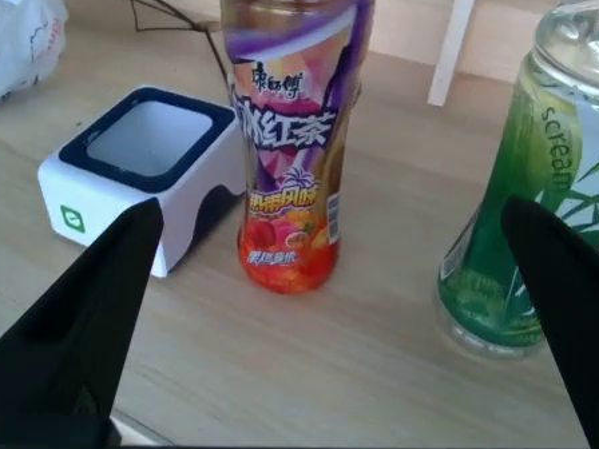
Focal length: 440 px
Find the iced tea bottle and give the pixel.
(x=288, y=135)
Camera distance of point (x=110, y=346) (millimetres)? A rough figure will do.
87 mm
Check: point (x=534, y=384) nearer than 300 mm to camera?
yes
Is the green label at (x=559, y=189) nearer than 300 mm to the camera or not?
yes
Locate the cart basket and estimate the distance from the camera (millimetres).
can't see any cart basket
